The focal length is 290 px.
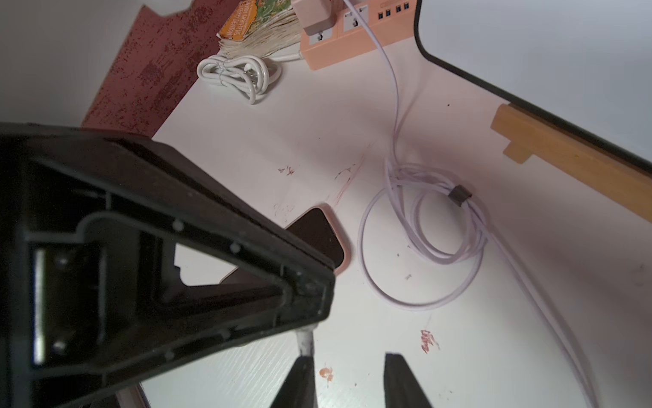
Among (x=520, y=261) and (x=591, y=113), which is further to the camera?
(x=520, y=261)

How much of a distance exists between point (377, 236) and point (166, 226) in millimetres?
222

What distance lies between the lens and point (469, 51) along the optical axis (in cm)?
22.7

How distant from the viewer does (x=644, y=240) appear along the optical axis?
7.44 inches

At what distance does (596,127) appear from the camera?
174 mm

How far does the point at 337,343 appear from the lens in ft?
0.84

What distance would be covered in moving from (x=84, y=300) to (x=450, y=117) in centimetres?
30.7

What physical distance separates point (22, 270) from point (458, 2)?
0.28m

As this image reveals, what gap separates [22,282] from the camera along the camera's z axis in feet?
0.23

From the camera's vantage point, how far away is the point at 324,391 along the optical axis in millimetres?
247

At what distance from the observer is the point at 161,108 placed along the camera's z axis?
0.59m

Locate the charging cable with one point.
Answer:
[423,240]

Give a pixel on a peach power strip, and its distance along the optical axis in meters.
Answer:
(356, 33), 0.364 meters

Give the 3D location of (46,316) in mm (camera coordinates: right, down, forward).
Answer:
(-68, 26, 75)

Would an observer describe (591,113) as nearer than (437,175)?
Yes

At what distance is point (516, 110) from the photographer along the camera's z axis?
202mm

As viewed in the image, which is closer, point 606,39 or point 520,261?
point 606,39

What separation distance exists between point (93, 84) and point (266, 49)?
0.41 m

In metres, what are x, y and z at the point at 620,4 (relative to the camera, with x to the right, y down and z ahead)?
(0.159, -0.100, 0.145)
